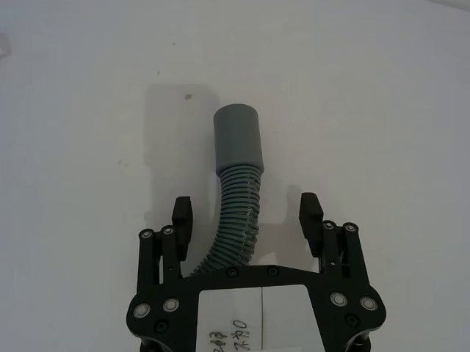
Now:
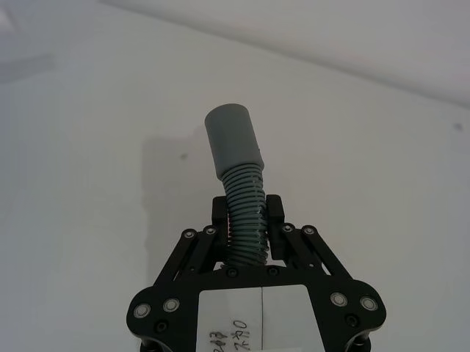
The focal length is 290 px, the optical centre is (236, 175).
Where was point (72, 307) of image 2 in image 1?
[55, 269]
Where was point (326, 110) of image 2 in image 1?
[355, 22]
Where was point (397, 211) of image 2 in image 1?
[444, 144]
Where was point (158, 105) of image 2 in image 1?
[143, 22]
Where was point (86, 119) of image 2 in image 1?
[53, 43]
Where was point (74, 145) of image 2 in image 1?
[41, 76]
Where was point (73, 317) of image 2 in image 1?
[57, 280]
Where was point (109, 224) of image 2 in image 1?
[92, 171]
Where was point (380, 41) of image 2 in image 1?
out of view
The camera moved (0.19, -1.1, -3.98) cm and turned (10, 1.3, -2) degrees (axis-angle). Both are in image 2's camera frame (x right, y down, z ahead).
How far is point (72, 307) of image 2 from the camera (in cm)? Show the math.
Match in image 1: (55, 269)
Lens distortion: small
Corrected for the turn = (55, 269) rotated by (-10, -1.3, 2) degrees = (27, 324)
Parallax in x = 27 - 72 = -45 px
Pixels from centre = 27 - 236 = -209 px
Depth = (focal length · move right - pixels from centre · move ahead) / parallax = (290 · 0.19 - (-209) · (-3.98)) / (-45) = (55.1 - 831.82) / (-45) = -776.72 / (-45) = 17.3 cm
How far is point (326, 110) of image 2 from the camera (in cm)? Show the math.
Match in image 1: (355, 22)
Lens distortion: small
Corrected for the turn = (355, 22) rotated by (-10, -1.3, 2) degrees = (343, 86)
Parallax in y = 86 - 110 = -24 px
Pixels from centre = 86 - 175 = -89 px
Depth = (focal length · move down - pixels from centre · move ahead) / parallax = (290 · (-1.1) - (-89) · (-3.98)) / (-24) = (-319 - 354.22) / (-24) = -673.22 / (-24) = 28.1 cm
